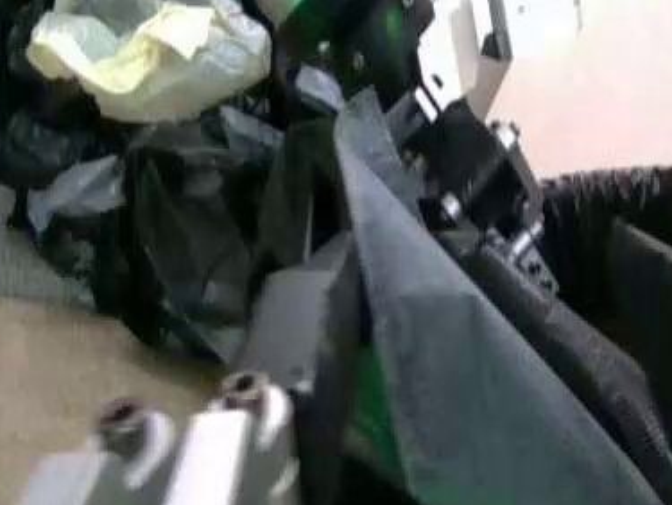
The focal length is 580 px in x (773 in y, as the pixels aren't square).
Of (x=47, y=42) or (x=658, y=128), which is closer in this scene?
(x=658, y=128)

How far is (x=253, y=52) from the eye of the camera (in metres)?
0.820

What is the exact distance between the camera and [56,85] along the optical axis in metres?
0.738

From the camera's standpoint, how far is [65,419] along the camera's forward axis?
2.019 feet

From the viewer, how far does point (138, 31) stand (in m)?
0.749

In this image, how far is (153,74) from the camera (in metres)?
0.749

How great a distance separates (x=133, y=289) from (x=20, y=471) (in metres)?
0.193

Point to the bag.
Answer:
[475, 400]

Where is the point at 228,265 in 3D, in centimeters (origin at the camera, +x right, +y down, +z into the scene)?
(-12.6, 1.2, 73.1)

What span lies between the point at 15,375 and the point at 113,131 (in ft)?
0.808

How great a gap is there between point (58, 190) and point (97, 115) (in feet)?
0.320

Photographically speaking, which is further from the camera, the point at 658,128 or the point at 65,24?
the point at 65,24

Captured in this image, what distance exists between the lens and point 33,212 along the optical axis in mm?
701

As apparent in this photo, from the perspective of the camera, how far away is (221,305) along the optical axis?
70.7cm

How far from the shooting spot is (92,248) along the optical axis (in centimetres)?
69.6

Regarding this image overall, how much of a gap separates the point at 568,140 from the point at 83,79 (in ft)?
1.895

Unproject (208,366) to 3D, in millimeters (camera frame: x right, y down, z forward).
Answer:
(-148, 102, 722)
